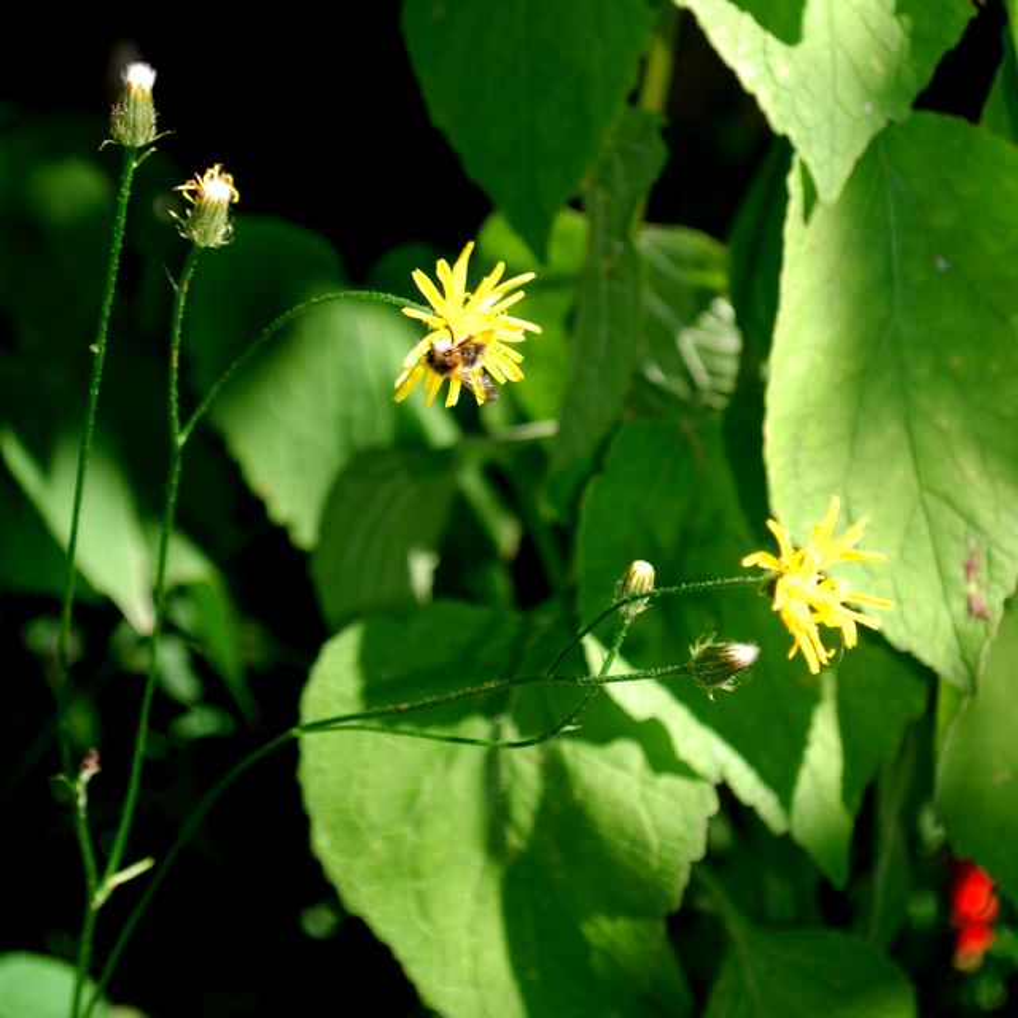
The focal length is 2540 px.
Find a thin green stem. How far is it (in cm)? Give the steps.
Pixel: (163, 560)
Edges: (101, 889), (196, 245)
Span in the image = √((196 − 101)² + (889 − 245)²) = 651 px
Real span ≈ 10.4 cm
Distance from the camera = focal length × real span ÷ span in the image = 2540 × 10.4 ÷ 651 = 40.6 cm
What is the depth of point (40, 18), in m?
0.597
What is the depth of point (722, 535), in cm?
48.5
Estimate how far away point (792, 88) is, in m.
0.415
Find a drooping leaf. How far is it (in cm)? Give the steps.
Pixel: (905, 382)
Edges: (901, 129), (920, 659)
Span in the image = √((920 − 901)² + (659 − 129)²) = 530 px
Real span ≈ 9.2 cm
Distance from the camera = focal length × real span ÷ span in the image = 2540 × 9.2 ÷ 530 = 44.1 cm
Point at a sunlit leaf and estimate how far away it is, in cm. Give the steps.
Pixel: (684, 547)
Edges: (630, 427), (780, 831)
Span in the image = √((780 − 630)² + (831 − 427)²) = 431 px
Real span ≈ 8.1 cm
Distance from the camera = focal length × real span ÷ span in the image = 2540 × 8.1 ÷ 431 = 47.7 cm
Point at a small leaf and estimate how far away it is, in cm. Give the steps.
Pixel: (608, 298)
Edges: (563, 505), (637, 110)
Span in the image = √((637 − 563)² + (505 − 110)²) = 402 px
Real span ≈ 7.7 cm
Distance from the camera = focal length × real span ÷ span in the image = 2540 × 7.7 ÷ 402 = 48.7 cm
